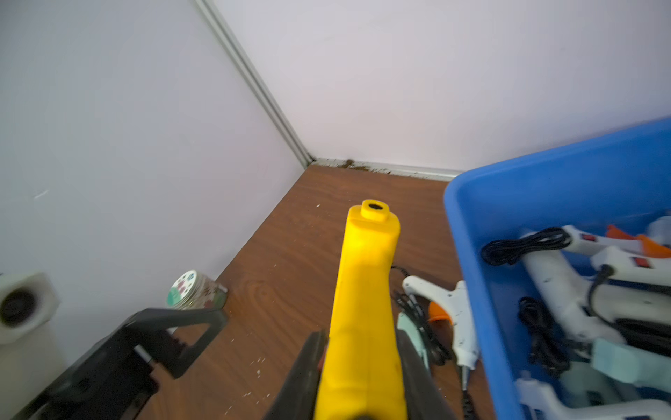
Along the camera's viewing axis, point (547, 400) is 208 millimetres out.
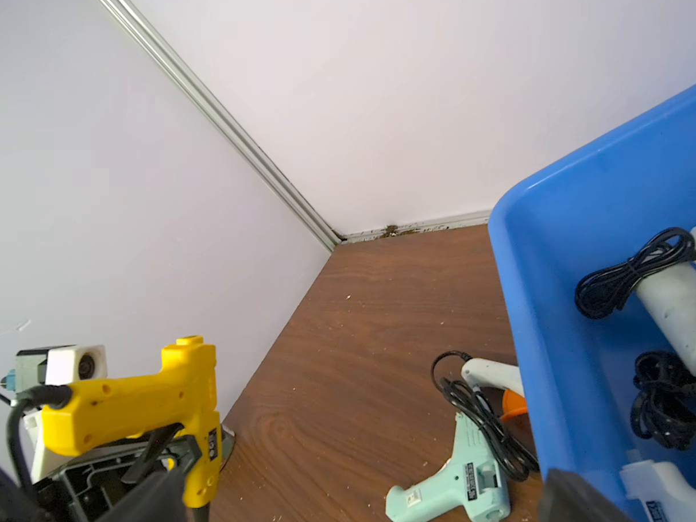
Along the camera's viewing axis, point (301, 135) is 700 millimetres out.
